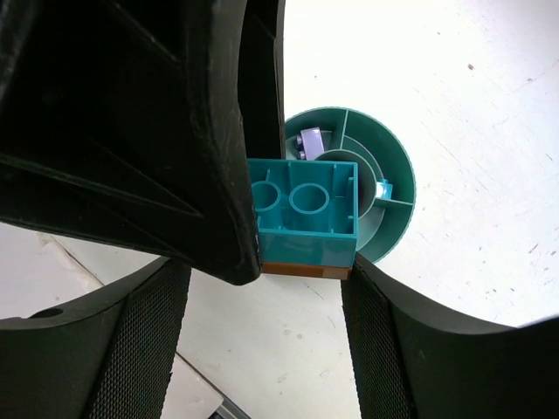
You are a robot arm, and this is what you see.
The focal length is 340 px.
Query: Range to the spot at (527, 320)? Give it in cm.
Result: Its depth is about 40.0 centimeters.
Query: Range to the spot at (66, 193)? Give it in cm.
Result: Its depth is about 8.5 centimeters.
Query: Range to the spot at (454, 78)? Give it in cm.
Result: Its depth is about 40.5 centimeters.
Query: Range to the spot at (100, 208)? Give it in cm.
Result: Its depth is about 8.9 centimeters.
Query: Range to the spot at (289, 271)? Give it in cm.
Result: Its depth is about 12.2 centimeters.
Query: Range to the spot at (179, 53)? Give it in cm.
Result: Its depth is about 4.7 centimeters.
